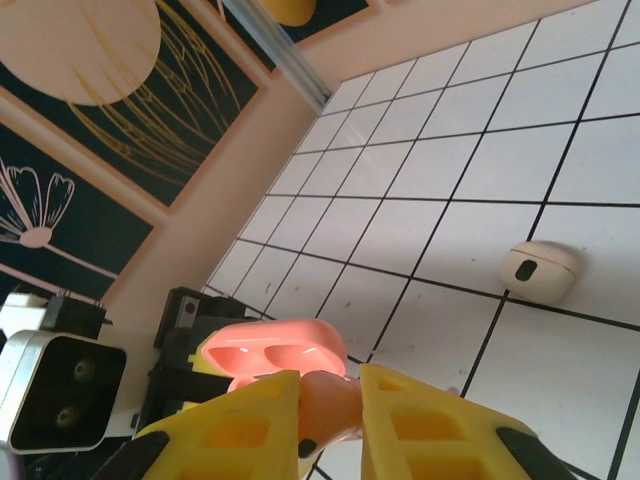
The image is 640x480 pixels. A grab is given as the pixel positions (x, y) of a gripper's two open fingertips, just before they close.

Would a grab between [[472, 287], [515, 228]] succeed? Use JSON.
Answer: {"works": false, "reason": "misses"}

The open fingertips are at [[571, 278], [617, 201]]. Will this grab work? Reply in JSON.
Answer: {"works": false, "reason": "finger_hits_object"}

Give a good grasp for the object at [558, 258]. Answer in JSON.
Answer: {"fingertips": [[515, 308], [562, 243]]}

